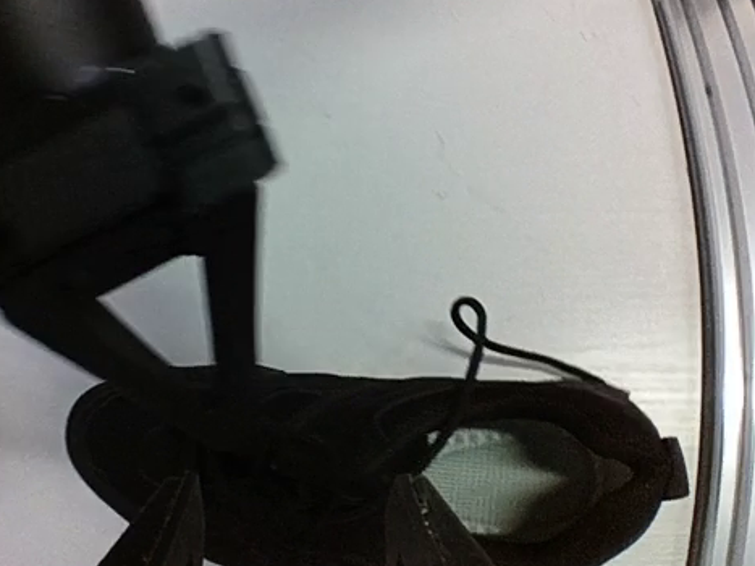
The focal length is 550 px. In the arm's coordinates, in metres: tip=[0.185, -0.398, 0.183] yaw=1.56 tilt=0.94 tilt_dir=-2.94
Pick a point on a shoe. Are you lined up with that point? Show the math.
Shoe: pixel (553, 469)
Where the gripper would land if lowered straight down: (369, 487)
Error right in the picture ≈ 0.066 m
Error up in the picture ≈ 0.000 m
Picture right, in the arm's axes = (cos(yaw), sin(yaw)) = (cos(1.56), sin(1.56)) = (0.011, 1.000)
Picture up, in the arm's axes = (-sin(yaw), cos(yaw)) = (-1.000, 0.011)
Move = error right * picture right + error up * picture up = 0.066 * (0.011, 1.000) + 0.000 * (-1.000, 0.011) = (0.001, 0.066) m
Goal = tip + move = (0.185, -0.398) + (0.001, 0.066) = (0.186, -0.332) m
Distance to move = sqrt(0.001^2 + 0.066^2) = 0.066 m
Lined up (within 0.02 m)? 0.066 >= 0.02, so no
